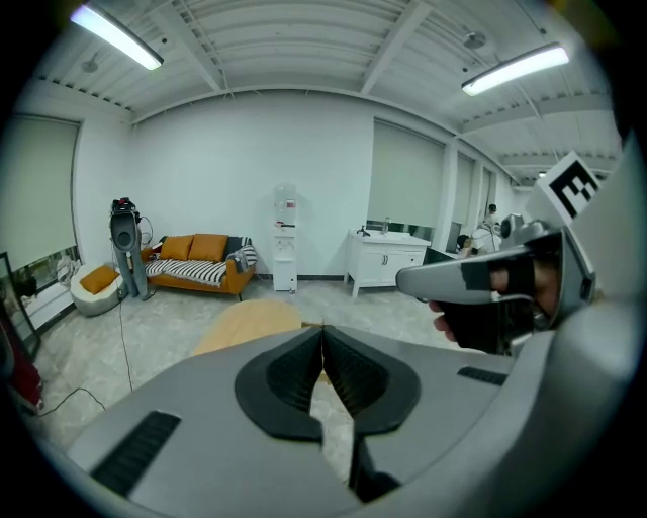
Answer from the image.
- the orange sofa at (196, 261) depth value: 1.63m
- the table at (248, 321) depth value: 0.77m
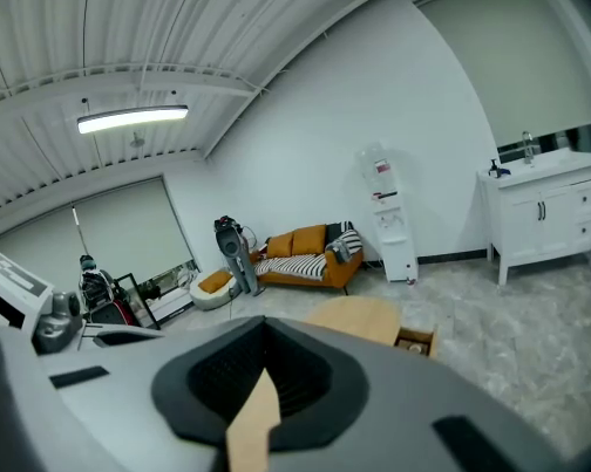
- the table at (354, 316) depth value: 0.84m
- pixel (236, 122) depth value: 2.52m
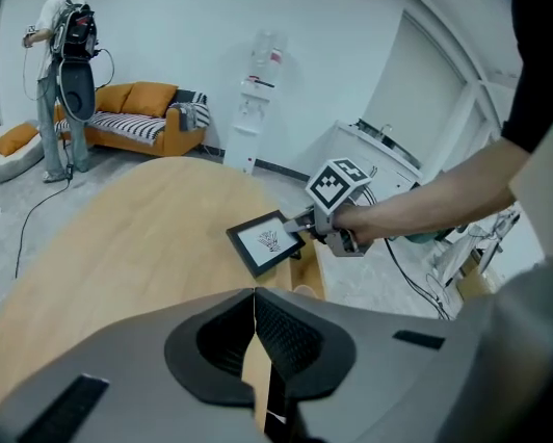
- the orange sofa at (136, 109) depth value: 0.92m
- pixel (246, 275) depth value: 0.29m
